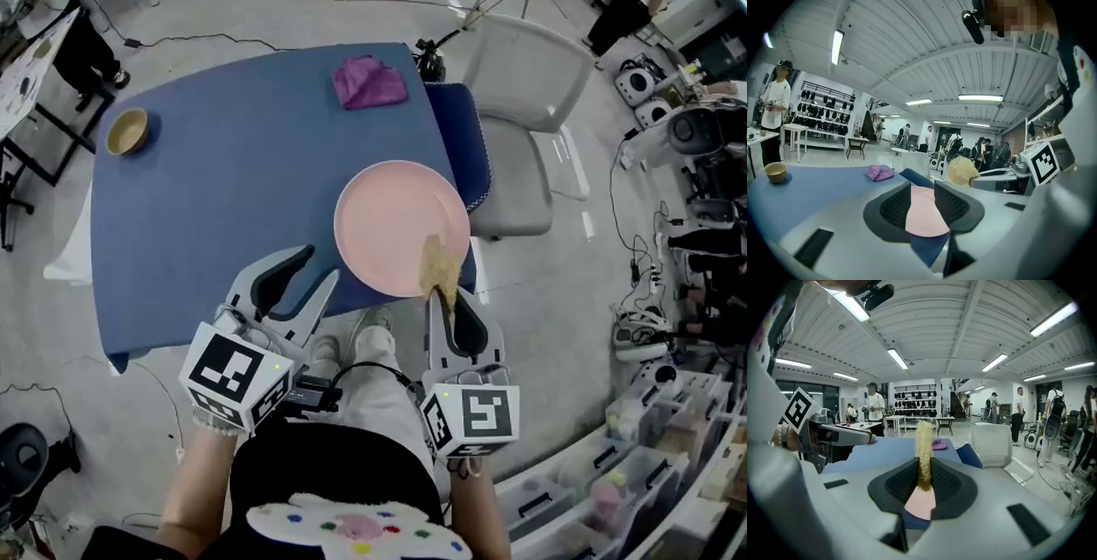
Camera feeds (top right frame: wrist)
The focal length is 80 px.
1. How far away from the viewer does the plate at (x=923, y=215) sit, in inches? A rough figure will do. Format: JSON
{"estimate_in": 9}
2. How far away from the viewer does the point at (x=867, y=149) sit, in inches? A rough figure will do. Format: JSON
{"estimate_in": 126}
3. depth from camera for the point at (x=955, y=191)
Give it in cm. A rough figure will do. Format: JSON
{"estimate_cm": 6}
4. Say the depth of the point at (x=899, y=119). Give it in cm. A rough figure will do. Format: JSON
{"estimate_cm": 459}
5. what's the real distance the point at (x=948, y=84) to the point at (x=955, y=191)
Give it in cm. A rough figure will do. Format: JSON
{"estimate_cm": 265}
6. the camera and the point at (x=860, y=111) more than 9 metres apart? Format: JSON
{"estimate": false}
